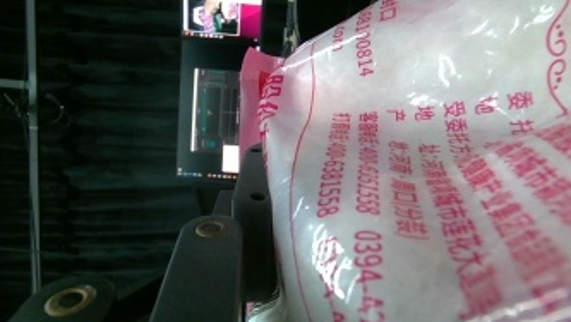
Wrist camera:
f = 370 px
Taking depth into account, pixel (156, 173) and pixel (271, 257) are 2.35 m apart.
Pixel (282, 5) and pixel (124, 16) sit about 1.00 m from each other.
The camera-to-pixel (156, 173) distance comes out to 2.29 m.
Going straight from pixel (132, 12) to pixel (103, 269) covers 1.58 m.
